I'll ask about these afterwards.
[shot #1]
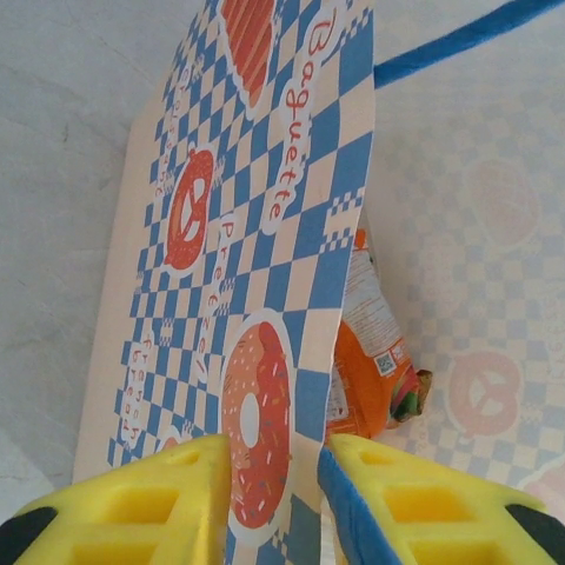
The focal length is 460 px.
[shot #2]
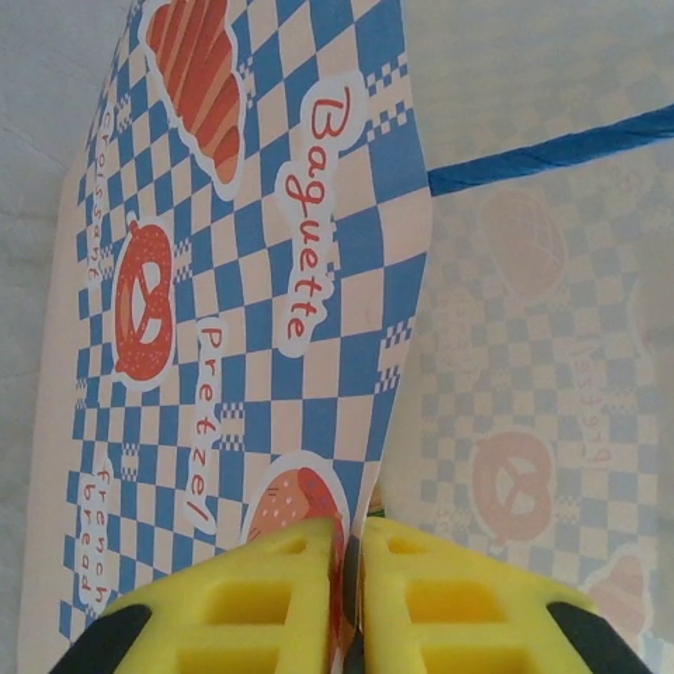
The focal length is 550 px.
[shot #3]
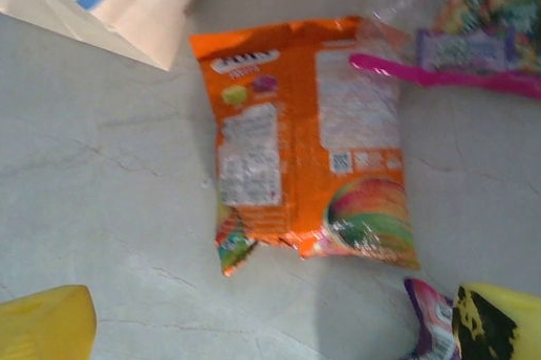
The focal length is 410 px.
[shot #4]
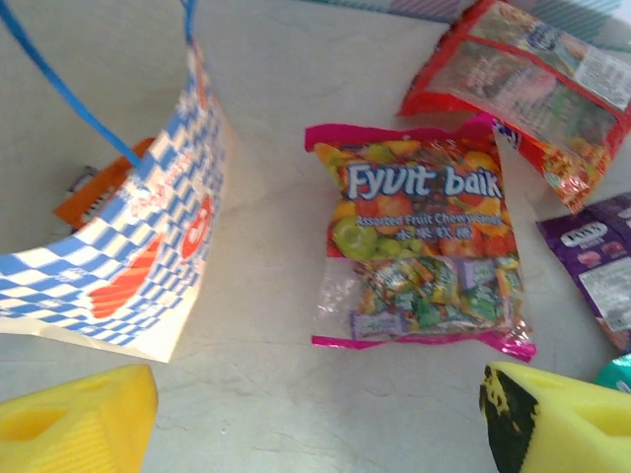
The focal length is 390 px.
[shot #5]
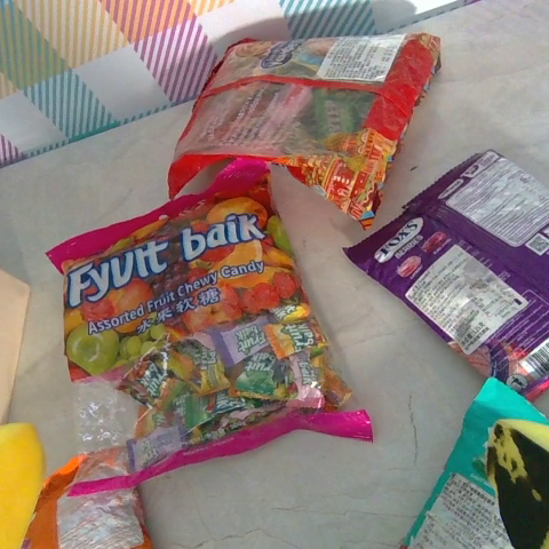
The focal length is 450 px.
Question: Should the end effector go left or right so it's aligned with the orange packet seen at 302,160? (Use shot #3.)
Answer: Right.

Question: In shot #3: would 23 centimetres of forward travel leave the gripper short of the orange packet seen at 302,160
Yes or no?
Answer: No.

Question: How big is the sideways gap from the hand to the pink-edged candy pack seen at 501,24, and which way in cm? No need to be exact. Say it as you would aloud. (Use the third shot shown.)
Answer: Right thirteen centimetres.

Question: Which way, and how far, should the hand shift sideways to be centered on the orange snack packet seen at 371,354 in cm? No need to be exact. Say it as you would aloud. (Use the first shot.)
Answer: Right six centimetres.

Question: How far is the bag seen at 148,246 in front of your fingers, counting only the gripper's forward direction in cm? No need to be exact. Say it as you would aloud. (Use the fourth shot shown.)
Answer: Twelve centimetres.

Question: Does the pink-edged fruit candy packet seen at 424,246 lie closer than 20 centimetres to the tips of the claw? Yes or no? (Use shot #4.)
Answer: No.

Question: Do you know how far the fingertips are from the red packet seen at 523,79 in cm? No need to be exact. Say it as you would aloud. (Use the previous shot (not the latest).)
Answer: Forty-two centimetres.

